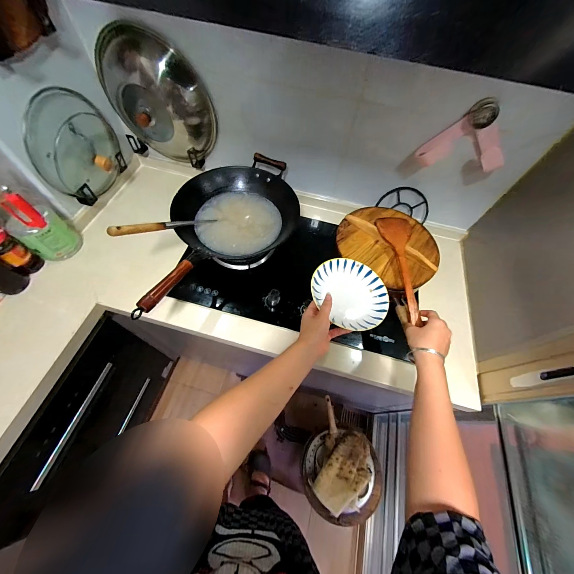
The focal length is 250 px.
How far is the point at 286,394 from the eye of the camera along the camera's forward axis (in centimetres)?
38.5

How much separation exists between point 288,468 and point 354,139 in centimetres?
149.2

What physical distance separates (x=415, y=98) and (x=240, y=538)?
45.63 inches

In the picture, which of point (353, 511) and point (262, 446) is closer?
point (353, 511)

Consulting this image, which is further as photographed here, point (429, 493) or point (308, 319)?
point (308, 319)

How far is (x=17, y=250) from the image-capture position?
660 mm

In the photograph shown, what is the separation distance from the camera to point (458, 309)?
2.431 ft

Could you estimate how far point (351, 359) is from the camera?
26.29 inches

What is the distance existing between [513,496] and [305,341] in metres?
0.550

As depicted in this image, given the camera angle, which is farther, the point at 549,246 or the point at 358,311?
the point at 549,246

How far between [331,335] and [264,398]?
0.682 ft

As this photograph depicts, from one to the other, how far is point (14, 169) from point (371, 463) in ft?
4.768

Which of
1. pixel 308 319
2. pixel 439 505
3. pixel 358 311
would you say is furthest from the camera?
pixel 358 311

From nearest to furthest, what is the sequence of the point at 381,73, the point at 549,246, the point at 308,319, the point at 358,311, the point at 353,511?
the point at 308,319
the point at 358,311
the point at 549,246
the point at 381,73
the point at 353,511

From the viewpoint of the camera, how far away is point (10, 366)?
644 mm

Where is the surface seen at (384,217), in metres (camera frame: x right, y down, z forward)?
(0.284, -0.204, 0.717)

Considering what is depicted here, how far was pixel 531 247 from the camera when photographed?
66.3 centimetres

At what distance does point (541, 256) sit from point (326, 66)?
2.763ft

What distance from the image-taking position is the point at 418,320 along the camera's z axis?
0.547 m

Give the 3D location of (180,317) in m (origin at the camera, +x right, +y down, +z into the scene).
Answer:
(-0.299, 0.087, 0.690)

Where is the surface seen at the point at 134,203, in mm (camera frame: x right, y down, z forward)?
(-603, -328, 969)

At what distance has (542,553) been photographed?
0.461m

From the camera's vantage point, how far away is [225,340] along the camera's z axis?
0.674 metres
